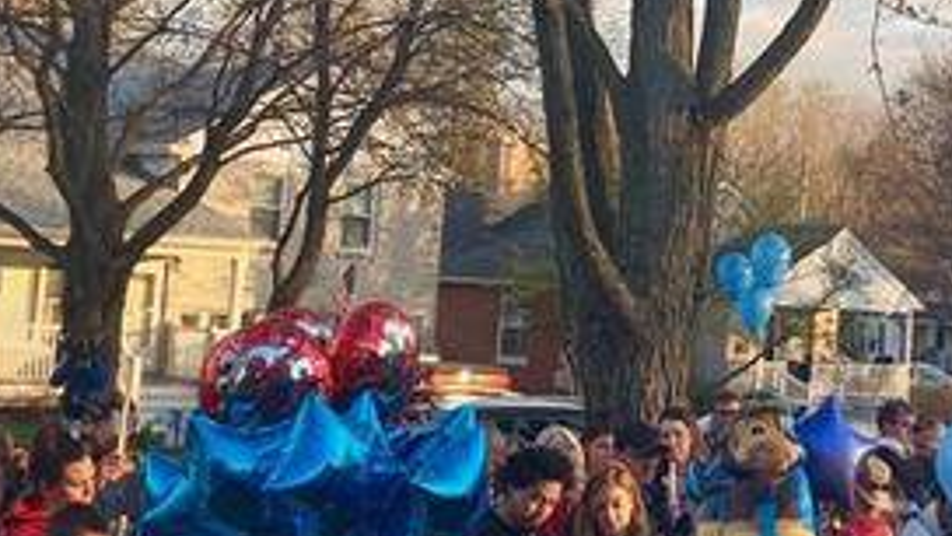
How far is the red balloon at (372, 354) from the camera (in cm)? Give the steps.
Edges: (387, 301), (387, 407)
Physical size ~ 32.4 cm
Size in the image = 407 - 301 = 106 px
Focal length ~ 2110 px
Depth = focal length * physical size / size in the image = 2110 * 32.4 / 106 = 644.9 cm
